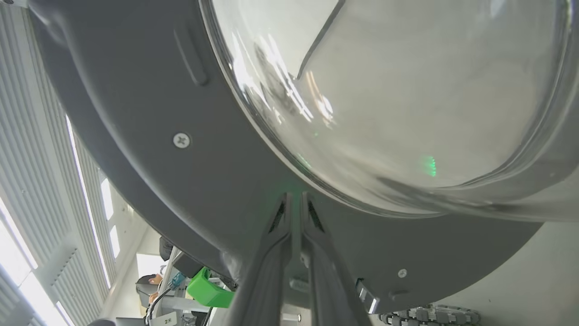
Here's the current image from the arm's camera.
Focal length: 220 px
What's the depth to the spot at (195,287)? Answer in cm. Roughly is fine.

22 centimeters

